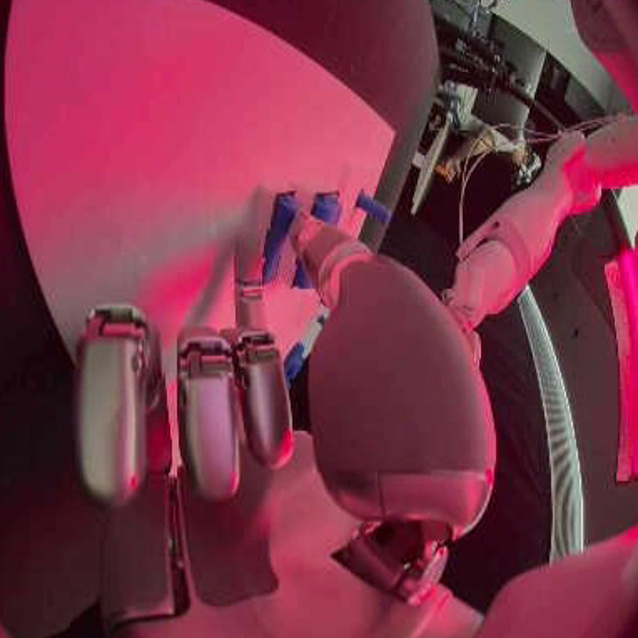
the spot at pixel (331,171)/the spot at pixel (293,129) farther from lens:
The spot at pixel (331,171)
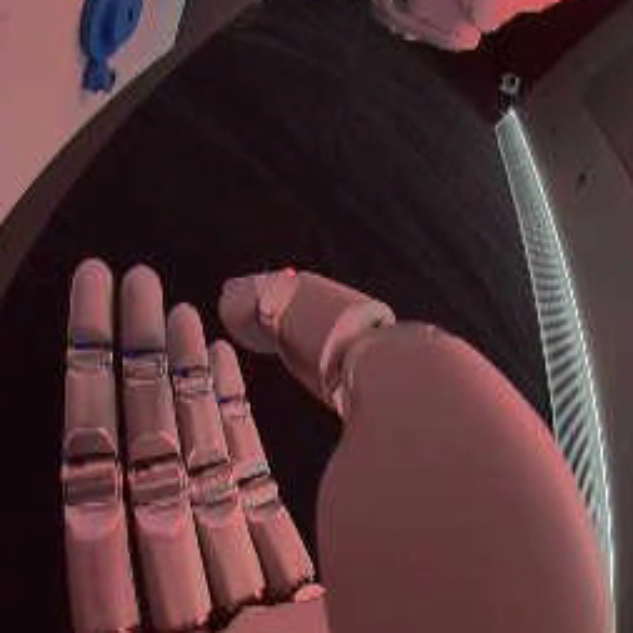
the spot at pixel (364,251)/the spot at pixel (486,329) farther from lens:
The spot at pixel (486,329)
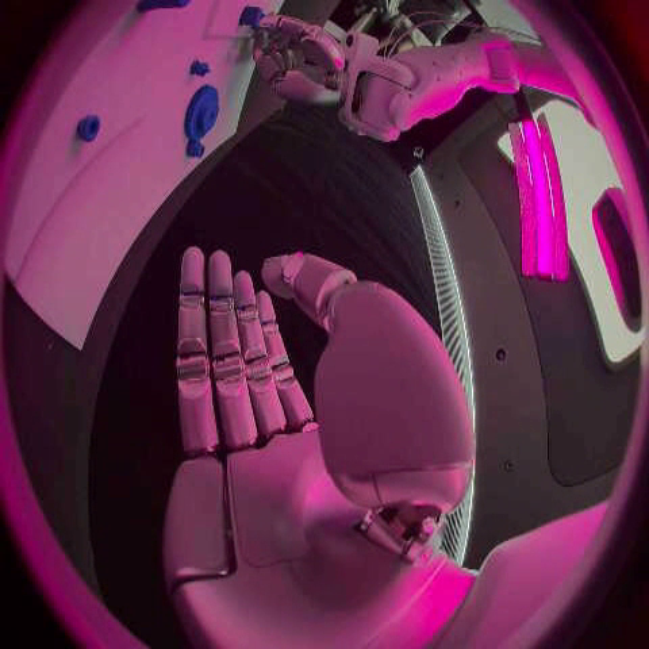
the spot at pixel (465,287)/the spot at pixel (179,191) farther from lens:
The spot at pixel (465,287)
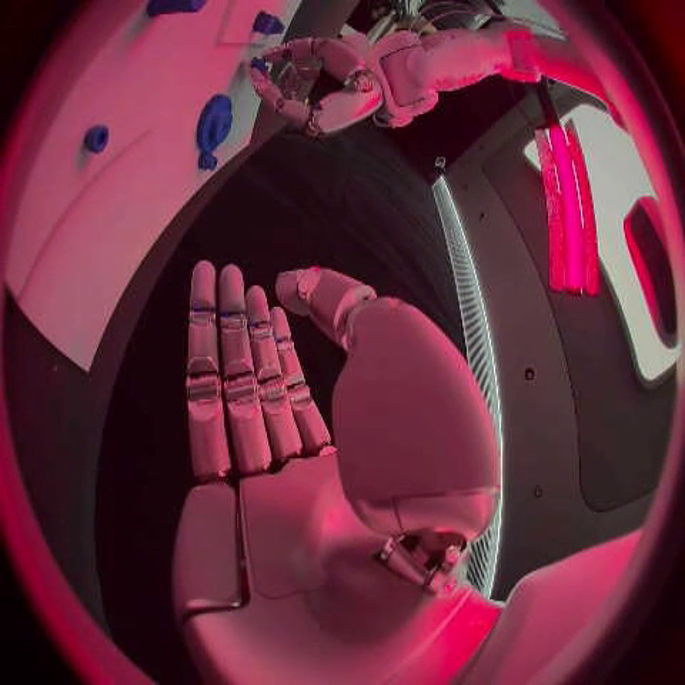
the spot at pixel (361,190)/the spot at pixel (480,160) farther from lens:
The spot at pixel (480,160)
